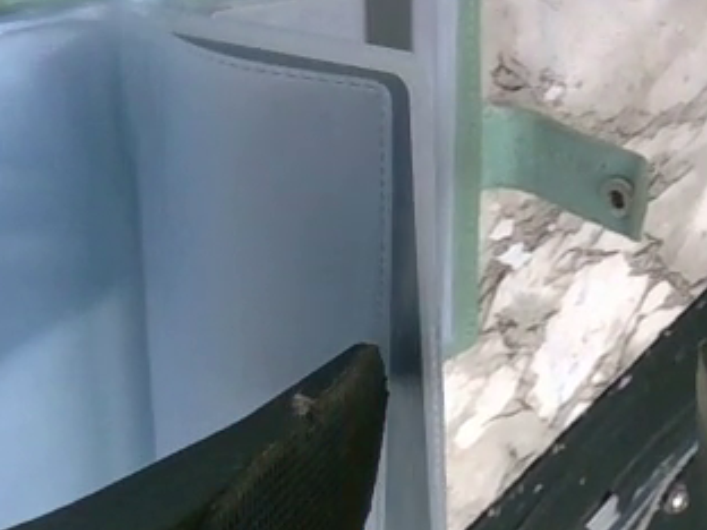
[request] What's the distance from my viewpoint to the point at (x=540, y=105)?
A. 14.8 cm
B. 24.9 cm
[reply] B
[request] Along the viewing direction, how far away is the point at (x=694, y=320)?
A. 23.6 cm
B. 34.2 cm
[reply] B
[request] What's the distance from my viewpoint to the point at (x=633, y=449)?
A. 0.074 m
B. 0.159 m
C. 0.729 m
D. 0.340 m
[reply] D
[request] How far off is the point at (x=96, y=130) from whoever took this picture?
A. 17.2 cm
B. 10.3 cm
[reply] A
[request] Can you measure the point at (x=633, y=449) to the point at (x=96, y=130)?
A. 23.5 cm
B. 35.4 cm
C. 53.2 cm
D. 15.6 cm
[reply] A
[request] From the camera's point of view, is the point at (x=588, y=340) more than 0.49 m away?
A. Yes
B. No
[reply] B
